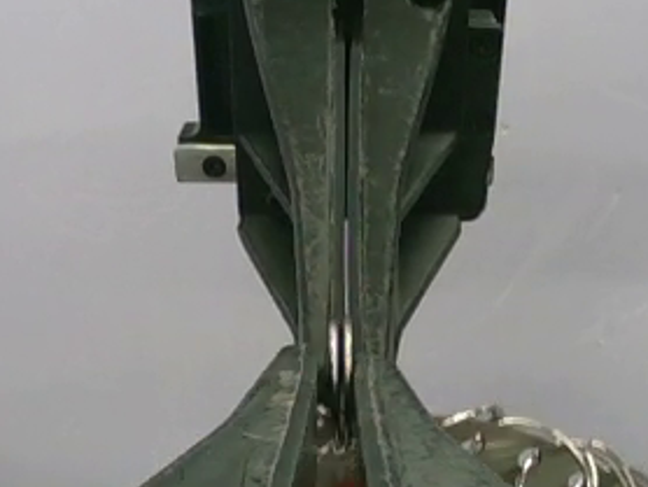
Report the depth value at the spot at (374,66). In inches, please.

7 inches

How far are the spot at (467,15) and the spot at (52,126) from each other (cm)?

64 centimetres

